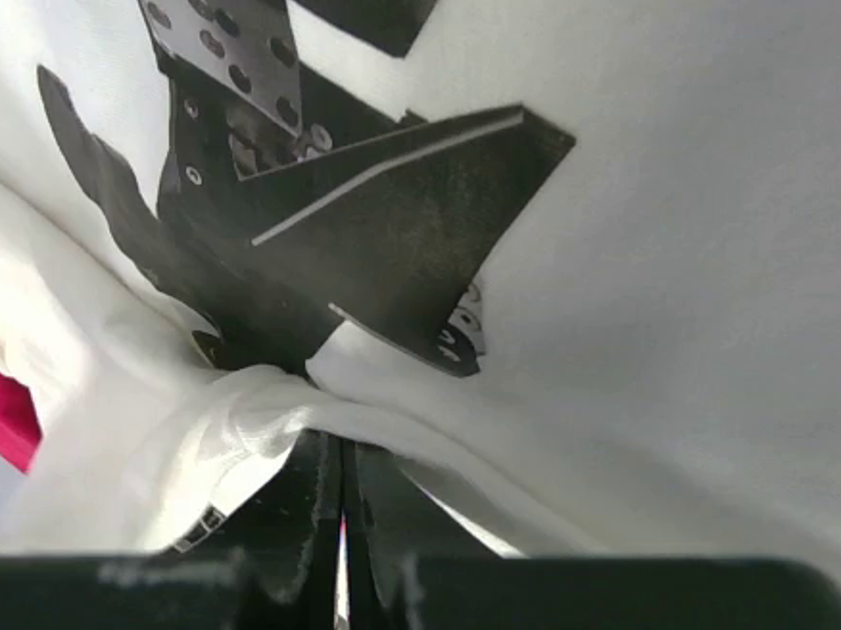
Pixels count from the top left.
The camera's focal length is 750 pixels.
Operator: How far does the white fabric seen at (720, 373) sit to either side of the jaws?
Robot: 4.0 centimeters right
